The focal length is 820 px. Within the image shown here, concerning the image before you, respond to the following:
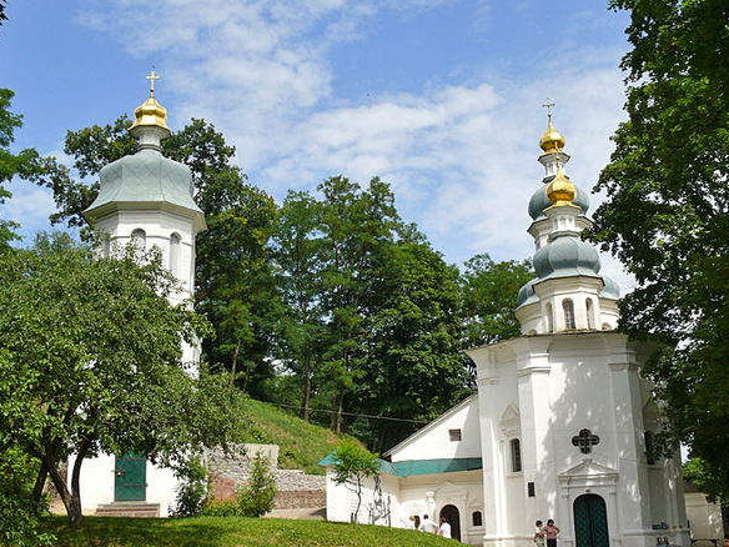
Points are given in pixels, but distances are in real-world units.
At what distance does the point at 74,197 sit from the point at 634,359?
80.7 ft

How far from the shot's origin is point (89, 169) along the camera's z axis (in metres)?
37.8

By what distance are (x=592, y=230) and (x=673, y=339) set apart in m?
4.15

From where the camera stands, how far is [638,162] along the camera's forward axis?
21657 mm

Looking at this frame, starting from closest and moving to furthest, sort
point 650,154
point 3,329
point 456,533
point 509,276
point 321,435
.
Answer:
point 3,329 < point 650,154 < point 456,533 < point 321,435 < point 509,276

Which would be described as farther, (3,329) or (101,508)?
(101,508)

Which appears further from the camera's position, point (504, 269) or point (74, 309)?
point (504, 269)

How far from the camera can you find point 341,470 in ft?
74.7

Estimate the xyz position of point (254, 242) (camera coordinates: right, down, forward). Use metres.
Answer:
(-5.07, -1.40, 37.80)

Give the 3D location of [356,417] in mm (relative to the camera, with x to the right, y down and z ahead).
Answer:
(-434, 7726, 43978)

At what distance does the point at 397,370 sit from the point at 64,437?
2948 centimetres

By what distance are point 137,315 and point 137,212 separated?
44.6 feet

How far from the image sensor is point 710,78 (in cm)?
1289

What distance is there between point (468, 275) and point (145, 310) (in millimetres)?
36992

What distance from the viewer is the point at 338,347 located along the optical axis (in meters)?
42.1

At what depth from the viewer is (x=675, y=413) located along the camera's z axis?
25.3 metres

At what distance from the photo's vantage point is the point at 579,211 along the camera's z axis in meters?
33.0

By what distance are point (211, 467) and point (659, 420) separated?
15.7 meters

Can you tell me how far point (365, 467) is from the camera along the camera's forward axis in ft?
75.1

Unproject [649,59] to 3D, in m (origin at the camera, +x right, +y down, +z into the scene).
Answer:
(6.45, -4.84, 18.66)

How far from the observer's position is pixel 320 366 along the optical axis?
4313 centimetres

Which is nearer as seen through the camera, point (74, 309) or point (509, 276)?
point (74, 309)

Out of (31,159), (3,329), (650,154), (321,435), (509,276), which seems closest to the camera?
(3,329)
